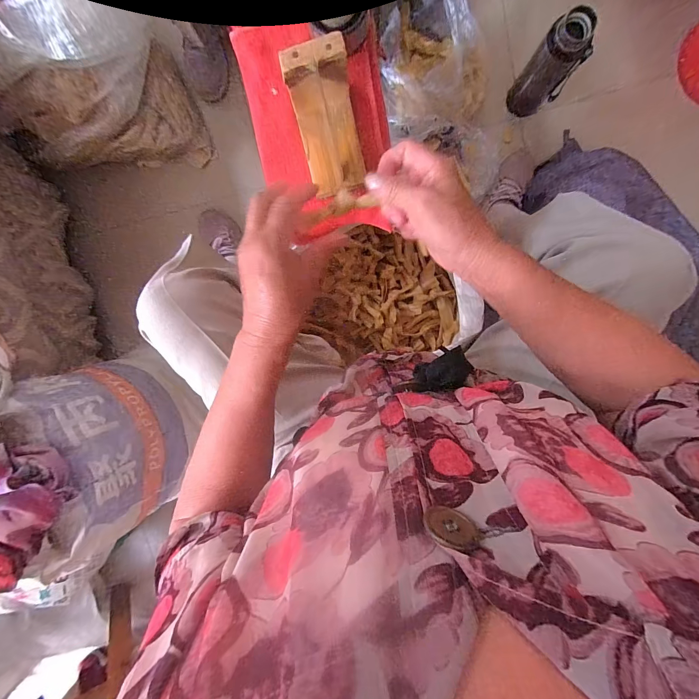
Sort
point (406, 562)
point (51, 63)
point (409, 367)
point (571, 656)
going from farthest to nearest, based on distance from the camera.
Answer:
point (51, 63), point (409, 367), point (406, 562), point (571, 656)

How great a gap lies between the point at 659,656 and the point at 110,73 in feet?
2.972

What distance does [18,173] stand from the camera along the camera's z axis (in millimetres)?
685

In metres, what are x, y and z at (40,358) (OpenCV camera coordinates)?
(-0.557, 0.017, 0.598)

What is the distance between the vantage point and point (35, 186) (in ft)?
2.350

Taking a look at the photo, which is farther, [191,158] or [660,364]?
[191,158]

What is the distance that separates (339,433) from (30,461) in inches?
17.56

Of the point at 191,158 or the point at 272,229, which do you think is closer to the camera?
the point at 272,229

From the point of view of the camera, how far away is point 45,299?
0.701 m

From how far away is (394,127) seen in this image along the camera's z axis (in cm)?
69.5

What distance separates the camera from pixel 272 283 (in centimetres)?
27.0

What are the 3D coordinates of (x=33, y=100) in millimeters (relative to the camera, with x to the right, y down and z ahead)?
(-562, -442, 588)

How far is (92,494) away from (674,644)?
2.033ft

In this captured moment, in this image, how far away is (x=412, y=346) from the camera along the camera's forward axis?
647 millimetres

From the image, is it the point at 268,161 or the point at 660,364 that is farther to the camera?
the point at 268,161

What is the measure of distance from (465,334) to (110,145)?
0.808 m

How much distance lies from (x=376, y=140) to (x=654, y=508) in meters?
0.392

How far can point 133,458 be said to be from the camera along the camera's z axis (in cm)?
53.2

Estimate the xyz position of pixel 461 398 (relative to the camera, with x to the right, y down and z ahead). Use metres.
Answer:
(0.100, 0.044, 0.294)

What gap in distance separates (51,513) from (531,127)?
1.122 m

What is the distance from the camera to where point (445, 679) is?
5.10 inches

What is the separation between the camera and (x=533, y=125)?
0.733 metres

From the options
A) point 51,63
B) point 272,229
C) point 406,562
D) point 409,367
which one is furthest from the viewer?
point 51,63
